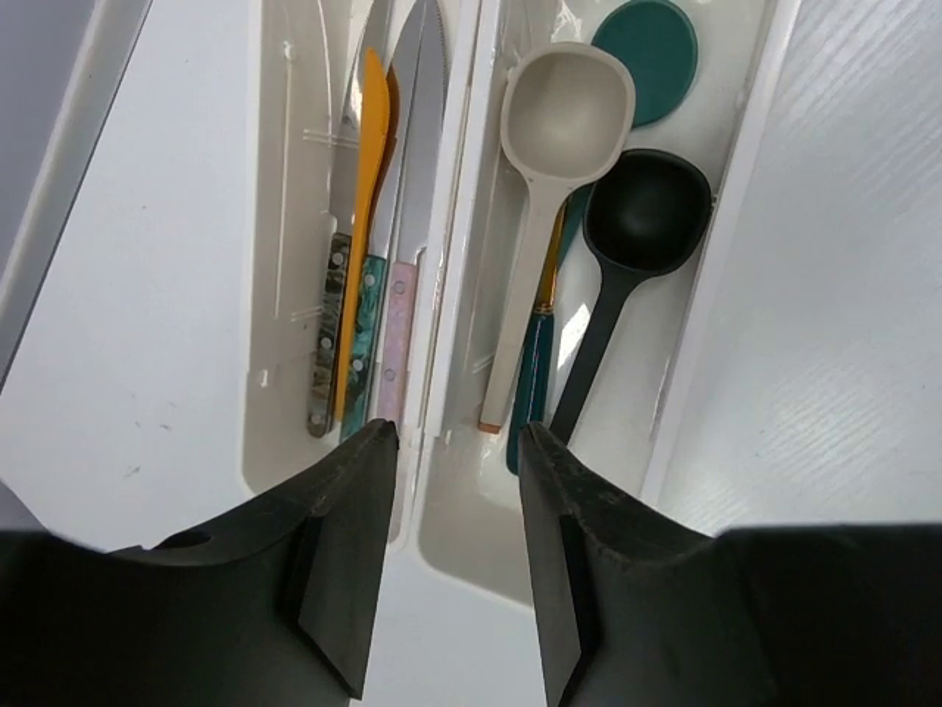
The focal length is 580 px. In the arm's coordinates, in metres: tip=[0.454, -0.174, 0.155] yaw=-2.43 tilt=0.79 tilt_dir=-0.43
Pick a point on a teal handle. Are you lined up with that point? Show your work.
Teal handle: at (537, 345)
Where the gripper would land if lowered straight down: (568, 347)
Error right in the picture ≈ -0.012 m
Error up in the picture ≈ 0.001 m
Picture right, in the arm's axes = (cos(yaw), sin(yaw)) = (cos(-2.43), sin(-2.43)) = (-0.757, -0.653)
Picture up, in the arm's axes = (-sin(yaw), cos(yaw)) = (0.653, -0.757)
Move = error right * picture right + error up * picture up = -0.012 * (-0.757, -0.653) + 0.001 * (0.653, -0.757) = (0.010, 0.007) m
Goal = tip + move = (0.454, -0.174) + (0.010, 0.007) = (0.464, -0.167) m
Distance to move = sqrt(0.010^2 + 0.007^2) = 0.012 m
Lined up (within 0.02 m)? 0.012 < 0.02, so yes
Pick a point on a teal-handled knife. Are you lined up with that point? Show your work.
Teal-handled knife: at (409, 40)
Where the gripper would land if lowered straight down: (568, 347)
Error right in the picture ≈ -0.075 m
Error up in the picture ≈ 0.138 m
Picture right, in the arm's axes = (cos(yaw), sin(yaw)) = (cos(-2.43), sin(-2.43)) = (-0.757, -0.653)
Picture up, in the arm's axes = (-sin(yaw), cos(yaw)) = (0.653, -0.757)
Move = error right * picture right + error up * picture up = -0.075 * (-0.757, -0.653) + 0.138 * (0.653, -0.757) = (0.147, -0.055) m
Goal = tip + move = (0.454, -0.174) + (0.147, -0.055) = (0.601, -0.229) m
Distance to move = sqrt(0.147^2 + (-0.055)^2) = 0.157 m
Lined up (within 0.02 m)? 0.157 >= 0.02, so no
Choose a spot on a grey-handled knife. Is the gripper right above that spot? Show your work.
Grey-handled knife: at (321, 394)
Where the gripper would land if lowered straight down: (568, 347)
Error right in the picture ≈ -0.136 m
Error up in the picture ≈ -0.032 m
Picture right, in the arm's axes = (cos(yaw), sin(yaw)) = (cos(-2.43), sin(-2.43)) = (-0.757, -0.653)
Picture up, in the arm's axes = (-sin(yaw), cos(yaw)) = (0.653, -0.757)
Move = error right * picture right + error up * picture up = -0.136 * (-0.757, -0.653) + (-0.032) * (0.653, -0.757) = (0.082, 0.113) m
Goal = tip + move = (0.454, -0.174) + (0.082, 0.113) = (0.536, -0.061) m
Distance to move = sqrt(0.082^2 + 0.113^2) = 0.140 m
Lined up (within 0.02 m)? 0.140 >= 0.02, so no
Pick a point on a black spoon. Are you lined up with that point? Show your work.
Black spoon: at (649, 206)
Where the gripper would land if lowered straight down: (568, 347)
Error right in the picture ≈ 0.035 m
Error up in the picture ≈ 0.060 m
Picture right, in the arm's axes = (cos(yaw), sin(yaw)) = (cos(-2.43), sin(-2.43)) = (-0.757, -0.653)
Picture up, in the arm's axes = (-sin(yaw), cos(yaw)) = (0.653, -0.757)
Move = error right * picture right + error up * picture up = 0.035 * (-0.757, -0.653) + 0.060 * (0.653, -0.757) = (0.013, -0.068) m
Goal = tip + move = (0.454, -0.174) + (0.013, -0.068) = (0.467, -0.242) m
Distance to move = sqrt(0.013^2 + (-0.068)^2) = 0.069 m
Lined up (within 0.02 m)? 0.069 >= 0.02, so no
